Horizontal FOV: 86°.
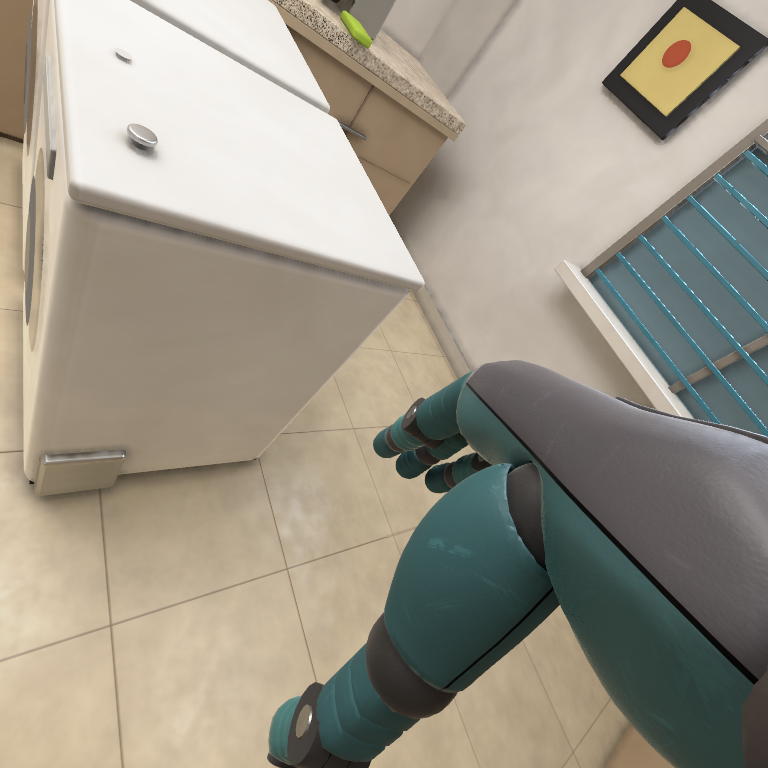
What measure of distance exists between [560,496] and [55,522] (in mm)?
1256

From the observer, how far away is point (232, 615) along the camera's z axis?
1.09 meters

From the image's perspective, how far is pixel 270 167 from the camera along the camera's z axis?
73.9cm

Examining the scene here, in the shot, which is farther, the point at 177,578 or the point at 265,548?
the point at 265,548

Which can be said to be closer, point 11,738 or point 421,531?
point 421,531

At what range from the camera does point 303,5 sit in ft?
4.78

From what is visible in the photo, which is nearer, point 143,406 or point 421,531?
point 421,531

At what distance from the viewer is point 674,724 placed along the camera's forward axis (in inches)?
1.92

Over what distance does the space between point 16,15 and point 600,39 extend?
2313 millimetres

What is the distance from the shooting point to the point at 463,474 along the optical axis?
0.610 ft

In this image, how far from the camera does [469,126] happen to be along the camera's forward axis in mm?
2499

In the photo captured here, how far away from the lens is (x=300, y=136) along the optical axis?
2.936 ft

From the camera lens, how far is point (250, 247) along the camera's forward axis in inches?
24.53

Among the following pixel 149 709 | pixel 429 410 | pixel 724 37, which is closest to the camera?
pixel 429 410

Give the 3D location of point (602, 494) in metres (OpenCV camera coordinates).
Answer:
(0.033, 0.017, 0.062)

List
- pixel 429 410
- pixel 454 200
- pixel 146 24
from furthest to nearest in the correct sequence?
1. pixel 454 200
2. pixel 146 24
3. pixel 429 410

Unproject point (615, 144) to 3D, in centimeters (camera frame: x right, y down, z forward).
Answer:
(106.6, -110.3, 190.3)

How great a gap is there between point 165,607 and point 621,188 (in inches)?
91.77

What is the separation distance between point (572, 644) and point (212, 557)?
5.254 ft

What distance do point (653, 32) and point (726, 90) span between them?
0.43 meters

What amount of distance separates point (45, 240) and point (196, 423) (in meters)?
0.48

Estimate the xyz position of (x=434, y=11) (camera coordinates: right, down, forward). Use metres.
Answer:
(0.266, -1.963, 2.178)

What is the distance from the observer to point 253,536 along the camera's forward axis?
1239mm
